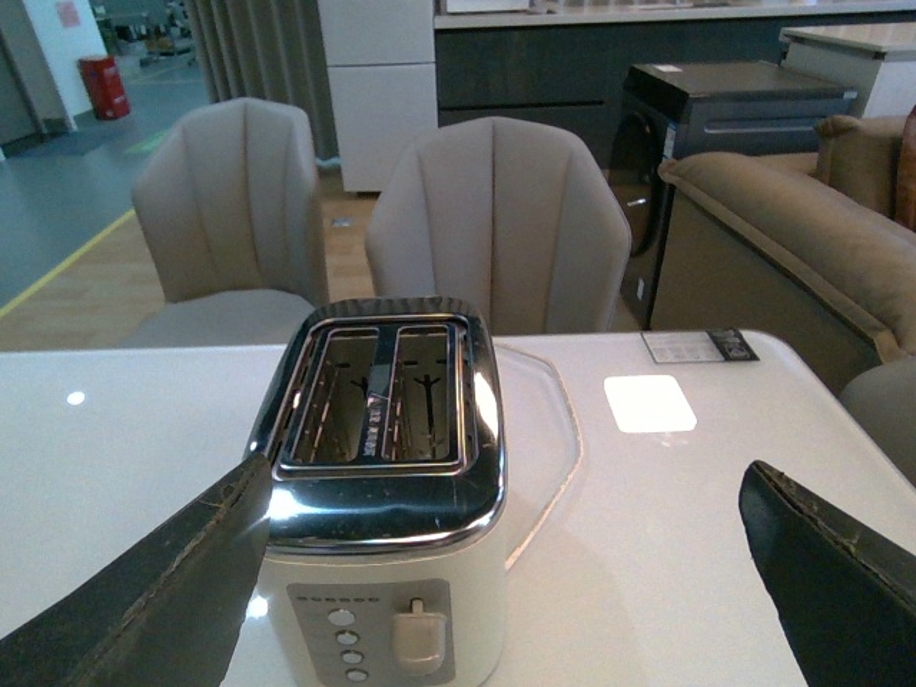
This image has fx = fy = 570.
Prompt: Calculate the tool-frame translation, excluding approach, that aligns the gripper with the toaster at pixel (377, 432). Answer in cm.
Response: The gripper should go 6 cm to the left and 14 cm down.

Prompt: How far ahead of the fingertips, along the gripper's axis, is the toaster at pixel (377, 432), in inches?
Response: 7 in in the pointing direction.

